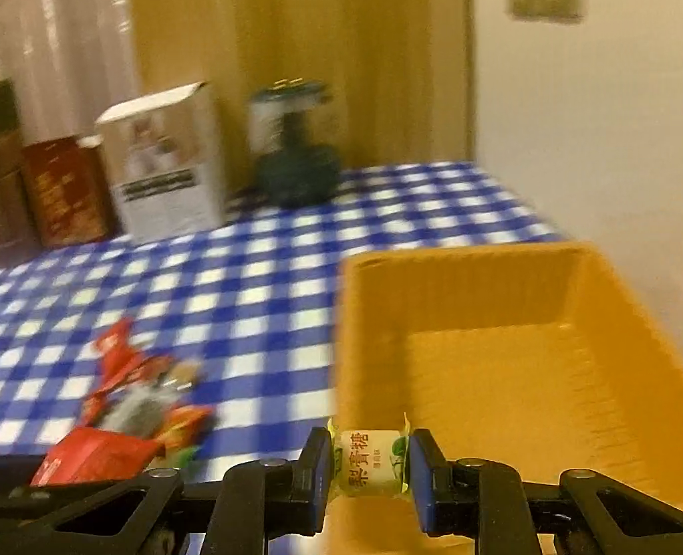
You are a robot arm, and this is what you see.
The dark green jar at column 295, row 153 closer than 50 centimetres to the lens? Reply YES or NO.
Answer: NO
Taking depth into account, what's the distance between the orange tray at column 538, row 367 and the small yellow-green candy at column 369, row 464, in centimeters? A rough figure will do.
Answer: 27
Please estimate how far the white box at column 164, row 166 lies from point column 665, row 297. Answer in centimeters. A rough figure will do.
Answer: 57
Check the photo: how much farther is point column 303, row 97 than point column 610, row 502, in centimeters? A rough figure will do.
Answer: 54
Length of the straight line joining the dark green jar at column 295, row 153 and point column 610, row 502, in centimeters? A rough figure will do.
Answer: 62
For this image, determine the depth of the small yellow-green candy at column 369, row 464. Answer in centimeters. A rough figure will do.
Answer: 12
